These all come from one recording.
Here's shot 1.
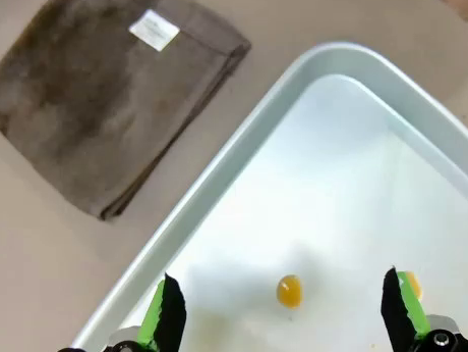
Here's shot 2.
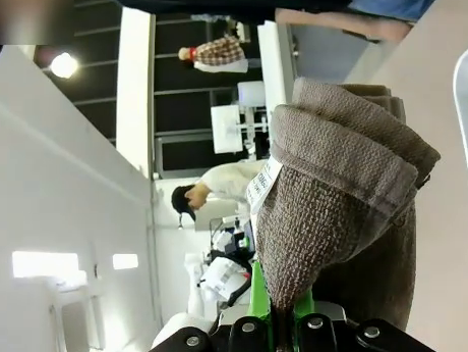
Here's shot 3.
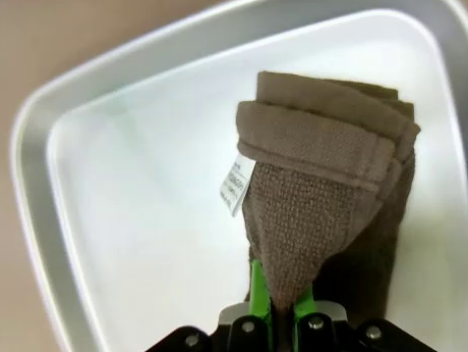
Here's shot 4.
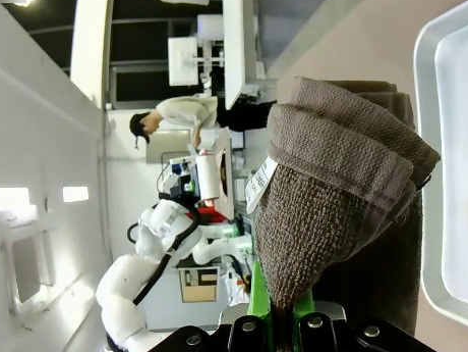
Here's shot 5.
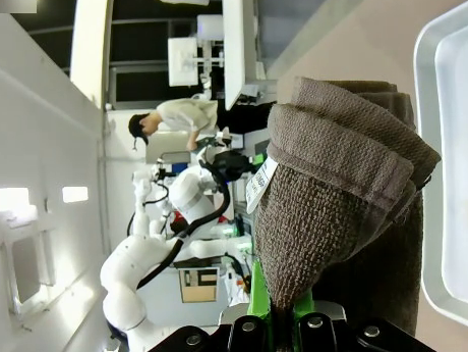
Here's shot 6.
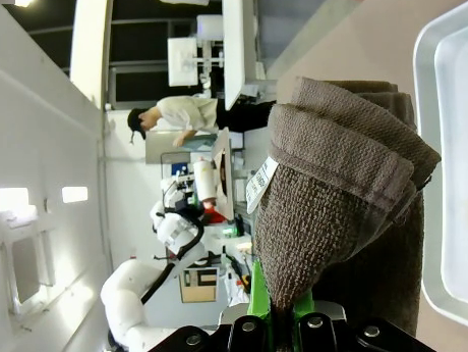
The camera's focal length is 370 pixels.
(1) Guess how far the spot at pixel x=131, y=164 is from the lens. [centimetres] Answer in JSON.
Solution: {"estimate_cm": 550.2}
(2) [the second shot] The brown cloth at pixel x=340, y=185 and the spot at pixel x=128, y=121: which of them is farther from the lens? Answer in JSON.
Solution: {"estimate": "spot at pixel x=128, y=121"}
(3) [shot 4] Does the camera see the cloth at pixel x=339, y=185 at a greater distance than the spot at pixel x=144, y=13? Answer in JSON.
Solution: {"estimate": false}
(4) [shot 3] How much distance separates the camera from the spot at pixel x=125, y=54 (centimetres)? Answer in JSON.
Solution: {"estimate_cm": 19.7}
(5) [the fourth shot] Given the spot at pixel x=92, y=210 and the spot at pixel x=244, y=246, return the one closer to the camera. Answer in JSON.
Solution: {"estimate": "spot at pixel x=244, y=246"}
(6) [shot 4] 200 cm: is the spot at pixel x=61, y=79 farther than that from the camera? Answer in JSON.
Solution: {"estimate": true}
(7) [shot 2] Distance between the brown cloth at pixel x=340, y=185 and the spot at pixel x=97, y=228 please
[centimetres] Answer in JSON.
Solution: {"estimate_cm": 385.4}
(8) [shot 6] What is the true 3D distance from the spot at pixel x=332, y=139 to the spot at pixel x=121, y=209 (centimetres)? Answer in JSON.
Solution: {"estimate_cm": 560.1}
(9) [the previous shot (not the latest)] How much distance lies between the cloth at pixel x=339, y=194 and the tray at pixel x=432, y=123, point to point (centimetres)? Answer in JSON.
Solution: {"estimate_cm": 37.5}
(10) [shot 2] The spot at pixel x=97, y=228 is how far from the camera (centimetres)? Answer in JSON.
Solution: {"estimate_cm": 364.5}
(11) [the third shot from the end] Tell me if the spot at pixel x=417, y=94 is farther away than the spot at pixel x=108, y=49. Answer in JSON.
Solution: {"estimate": false}
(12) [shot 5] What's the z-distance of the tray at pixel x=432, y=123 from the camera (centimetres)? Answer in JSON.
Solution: {"estimate_cm": 41.6}
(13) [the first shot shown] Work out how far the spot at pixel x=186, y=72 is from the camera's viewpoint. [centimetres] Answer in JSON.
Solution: {"estimate_cm": 25.5}
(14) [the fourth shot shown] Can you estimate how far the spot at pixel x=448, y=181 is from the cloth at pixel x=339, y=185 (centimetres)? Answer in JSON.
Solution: {"estimate_cm": 37.1}
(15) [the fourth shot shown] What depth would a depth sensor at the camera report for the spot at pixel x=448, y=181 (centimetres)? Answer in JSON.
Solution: {"estimate_cm": 40.5}
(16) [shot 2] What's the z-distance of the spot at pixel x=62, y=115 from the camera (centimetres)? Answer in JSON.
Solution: {"estimate_cm": 307.9}
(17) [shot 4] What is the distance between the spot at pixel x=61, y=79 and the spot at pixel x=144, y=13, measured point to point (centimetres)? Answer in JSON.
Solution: {"estimate_cm": 235.1}
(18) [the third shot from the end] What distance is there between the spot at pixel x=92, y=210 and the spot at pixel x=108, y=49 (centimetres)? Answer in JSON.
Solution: {"estimate_cm": 252.9}
